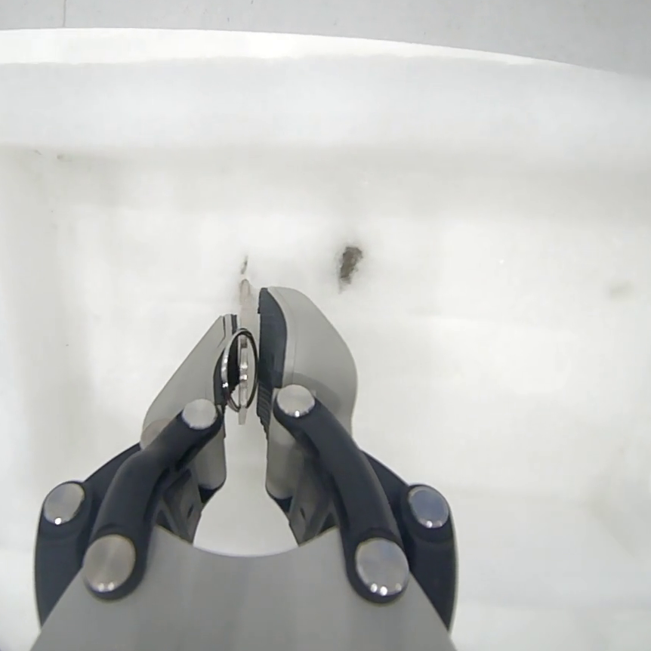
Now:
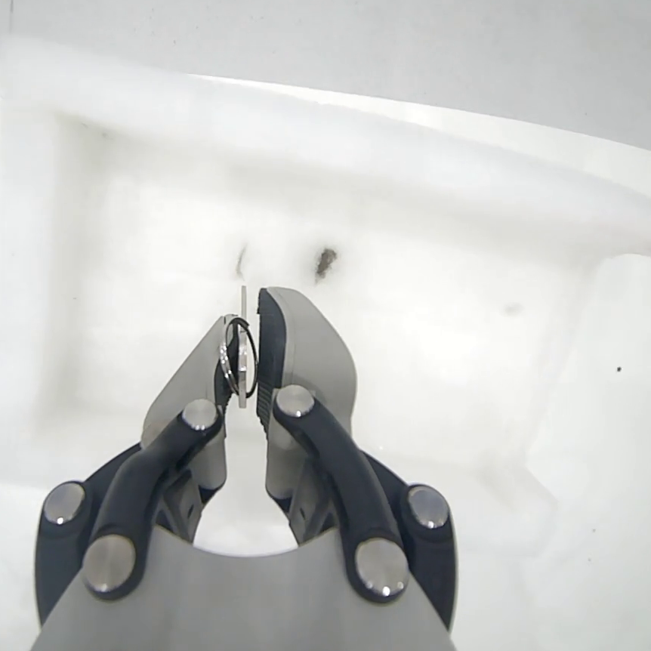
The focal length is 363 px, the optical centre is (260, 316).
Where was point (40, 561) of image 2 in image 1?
on the gripper
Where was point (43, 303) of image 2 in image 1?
[78, 307]
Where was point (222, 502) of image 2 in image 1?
[274, 533]
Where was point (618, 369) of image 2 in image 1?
out of view
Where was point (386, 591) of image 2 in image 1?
on the gripper
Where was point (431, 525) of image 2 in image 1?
on the gripper
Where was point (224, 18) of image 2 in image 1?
out of view
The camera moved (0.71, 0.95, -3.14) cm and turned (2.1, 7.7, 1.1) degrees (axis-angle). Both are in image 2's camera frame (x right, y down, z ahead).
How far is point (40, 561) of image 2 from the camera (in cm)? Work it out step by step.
In image 1: it moves with the camera, so can't triangulate
Estimated depth ≈ 6.3 cm
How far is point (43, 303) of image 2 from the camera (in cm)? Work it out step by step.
In image 1: (78, 307)
Lens distortion: small
Corrected for the turn = (78, 307) rotated by (-2.1, -7.7, -1.1) degrees = (12, 324)
Disparity in x = 12 − 43 = -31 px
Pixels from centre = 12 − 260 = -248 px
Depth = (focal length × move right − pixels from centre × move ahead) / disparity = (363 × 0.71 − (-248) × (-3.14)) / (-31) = (257.73 − 778.72) / (-31) = -520.99 / (-31) = 16.8 cm
